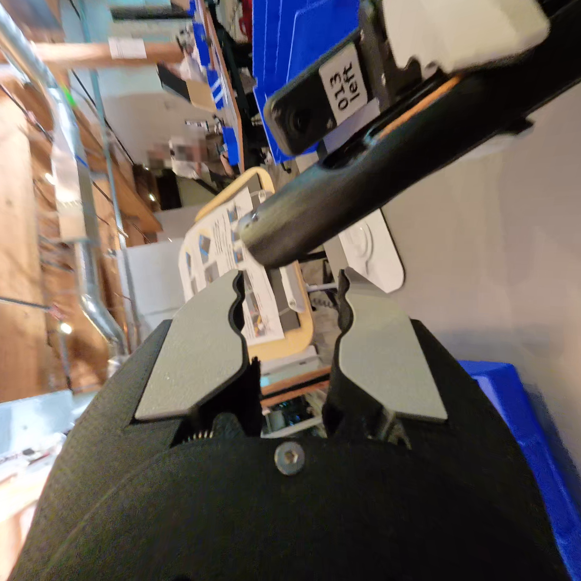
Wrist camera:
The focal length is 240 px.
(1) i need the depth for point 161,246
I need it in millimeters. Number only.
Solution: 4730
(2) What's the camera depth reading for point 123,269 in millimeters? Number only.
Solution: 4417
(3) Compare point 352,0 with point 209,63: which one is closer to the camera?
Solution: point 352,0
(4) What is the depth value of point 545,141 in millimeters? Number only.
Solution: 186
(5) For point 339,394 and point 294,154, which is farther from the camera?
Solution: point 294,154
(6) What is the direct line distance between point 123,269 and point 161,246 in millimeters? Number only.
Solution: 766
